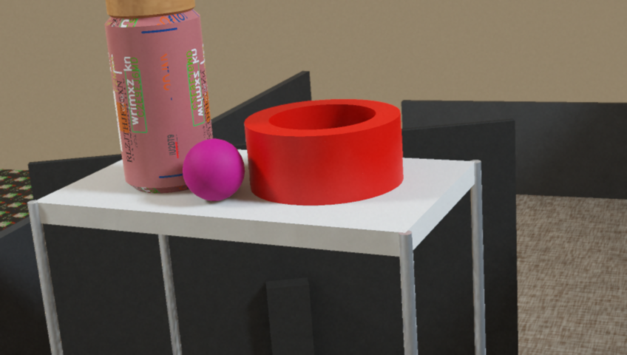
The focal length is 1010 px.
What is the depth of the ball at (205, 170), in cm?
66.8
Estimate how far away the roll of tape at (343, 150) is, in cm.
70.0
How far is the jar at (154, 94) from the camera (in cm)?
71.7
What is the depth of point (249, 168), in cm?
70.6
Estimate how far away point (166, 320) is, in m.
1.326
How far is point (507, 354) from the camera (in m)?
1.381
